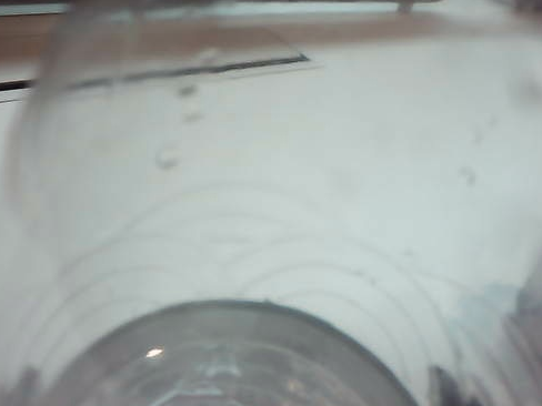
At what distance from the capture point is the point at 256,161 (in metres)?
0.366

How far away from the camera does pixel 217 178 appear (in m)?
0.344

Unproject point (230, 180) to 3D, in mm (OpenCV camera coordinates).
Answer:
(-28, -16, 345)

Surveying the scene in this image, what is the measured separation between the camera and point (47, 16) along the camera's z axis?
19.56 inches

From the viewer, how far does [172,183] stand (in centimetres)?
33.3

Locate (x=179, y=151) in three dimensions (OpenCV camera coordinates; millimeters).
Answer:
(-66, -37, 361)

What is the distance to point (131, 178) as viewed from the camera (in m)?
0.331

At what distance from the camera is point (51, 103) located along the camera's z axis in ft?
1.229

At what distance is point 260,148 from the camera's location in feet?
1.242

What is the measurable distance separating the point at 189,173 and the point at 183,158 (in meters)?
0.018

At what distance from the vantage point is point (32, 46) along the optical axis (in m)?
0.453

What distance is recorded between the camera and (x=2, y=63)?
0.418 m

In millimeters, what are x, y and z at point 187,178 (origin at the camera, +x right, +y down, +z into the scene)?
(-56, -17, 339)
